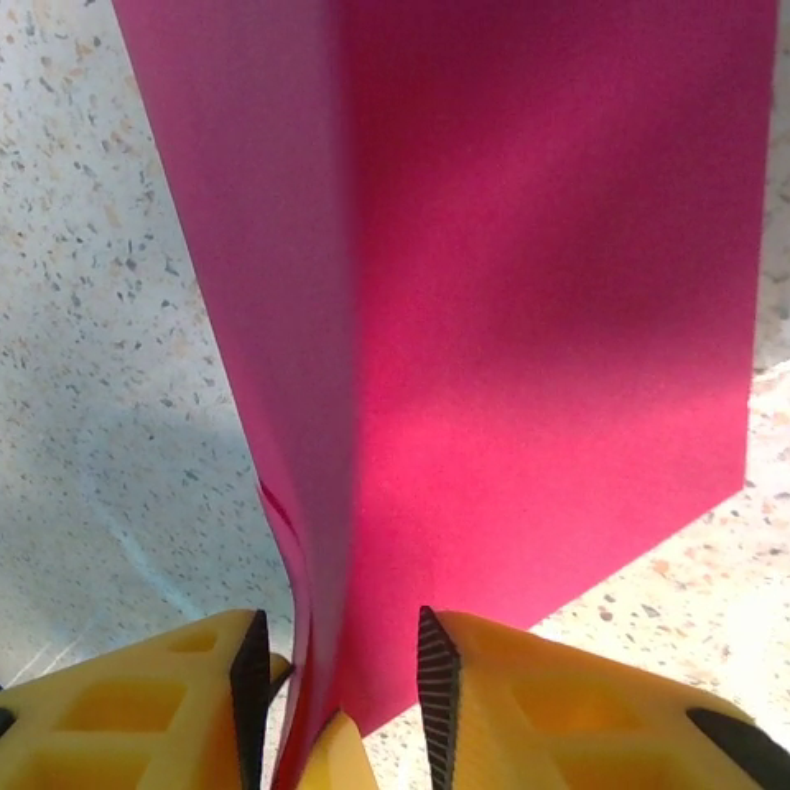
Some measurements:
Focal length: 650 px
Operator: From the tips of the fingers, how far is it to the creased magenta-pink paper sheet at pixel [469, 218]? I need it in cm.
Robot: 6.4 centimeters
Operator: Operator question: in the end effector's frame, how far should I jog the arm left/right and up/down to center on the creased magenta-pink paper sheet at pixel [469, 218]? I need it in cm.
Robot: 1.8 centimeters to the right; 5.5 centimeters up
